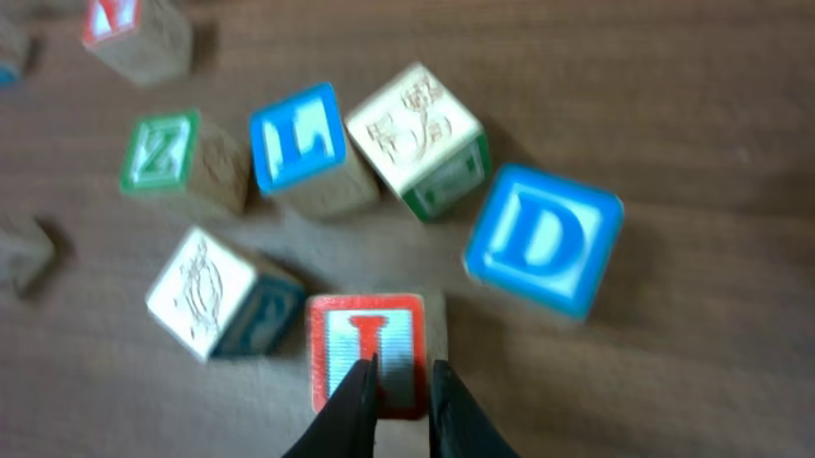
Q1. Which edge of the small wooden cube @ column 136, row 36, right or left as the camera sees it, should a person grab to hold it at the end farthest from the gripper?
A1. left

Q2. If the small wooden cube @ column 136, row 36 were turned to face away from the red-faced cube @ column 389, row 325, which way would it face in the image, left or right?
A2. left

